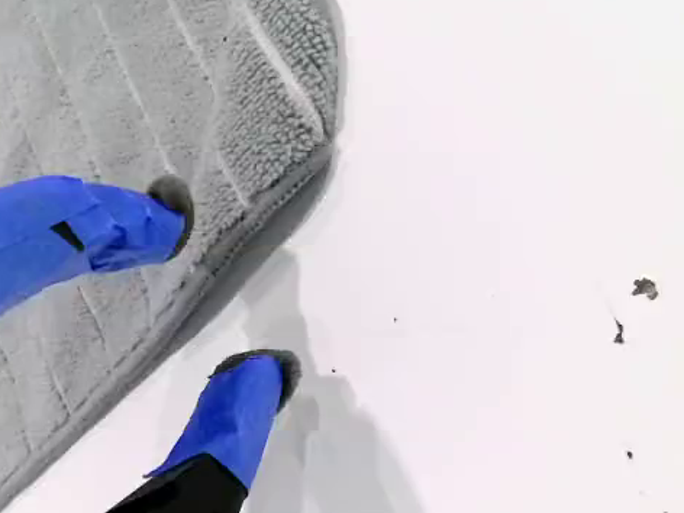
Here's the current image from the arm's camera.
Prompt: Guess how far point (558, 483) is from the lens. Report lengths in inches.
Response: 4.9 inches

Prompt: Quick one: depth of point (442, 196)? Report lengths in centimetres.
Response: 14.1 centimetres

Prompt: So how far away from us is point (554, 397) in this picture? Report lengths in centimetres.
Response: 12.5 centimetres

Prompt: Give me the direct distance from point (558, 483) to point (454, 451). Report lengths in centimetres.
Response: 2.1 centimetres

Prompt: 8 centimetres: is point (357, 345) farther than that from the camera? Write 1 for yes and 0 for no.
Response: 1

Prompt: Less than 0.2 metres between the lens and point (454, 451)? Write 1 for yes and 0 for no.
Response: 1

